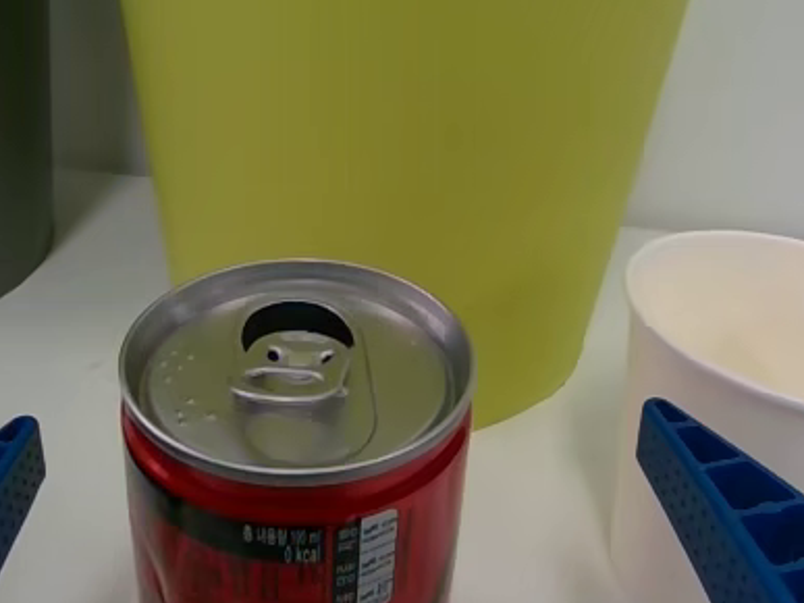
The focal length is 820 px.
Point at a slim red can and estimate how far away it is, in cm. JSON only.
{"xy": [293, 481], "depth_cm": 9.8}
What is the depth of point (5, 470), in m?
0.128
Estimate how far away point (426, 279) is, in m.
0.228
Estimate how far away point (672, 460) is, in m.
0.131
